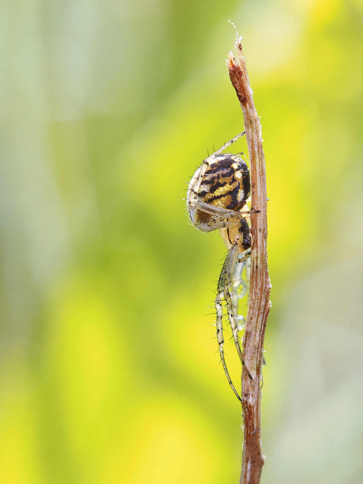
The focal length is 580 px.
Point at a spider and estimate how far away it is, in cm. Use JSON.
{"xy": [231, 220], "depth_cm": 2.9}
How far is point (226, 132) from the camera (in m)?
0.04
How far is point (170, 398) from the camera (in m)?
0.04
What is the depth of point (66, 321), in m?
0.04
